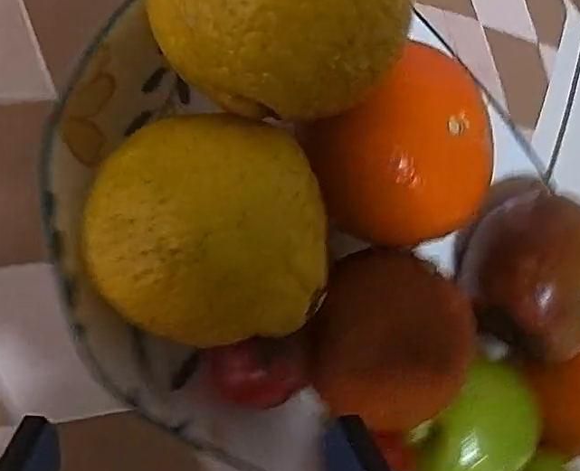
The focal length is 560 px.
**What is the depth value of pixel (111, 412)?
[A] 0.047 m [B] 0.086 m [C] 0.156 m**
[C]

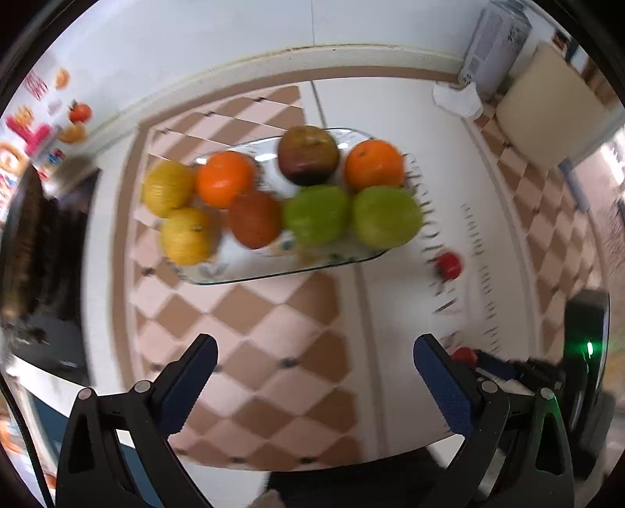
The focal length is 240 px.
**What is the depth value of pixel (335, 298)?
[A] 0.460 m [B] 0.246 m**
[B]

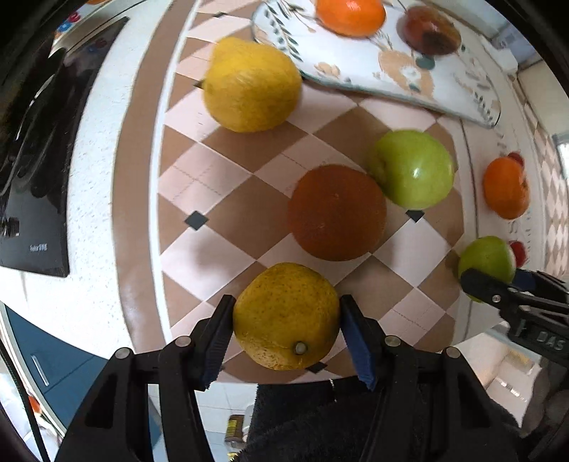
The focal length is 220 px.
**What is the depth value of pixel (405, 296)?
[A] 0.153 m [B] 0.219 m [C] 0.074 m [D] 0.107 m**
[A]

